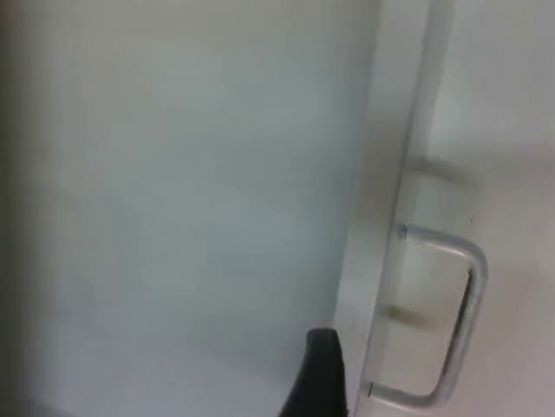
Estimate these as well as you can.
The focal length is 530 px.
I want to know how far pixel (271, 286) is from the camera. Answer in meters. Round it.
0.25 m or so.
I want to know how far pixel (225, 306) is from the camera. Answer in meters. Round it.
0.26 m or so.
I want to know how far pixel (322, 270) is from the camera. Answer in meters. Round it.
0.24 m or so.
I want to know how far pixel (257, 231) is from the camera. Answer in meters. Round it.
0.25 m or so.
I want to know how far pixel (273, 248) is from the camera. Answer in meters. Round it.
0.24 m or so.
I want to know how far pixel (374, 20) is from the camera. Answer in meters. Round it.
0.20 m or so.
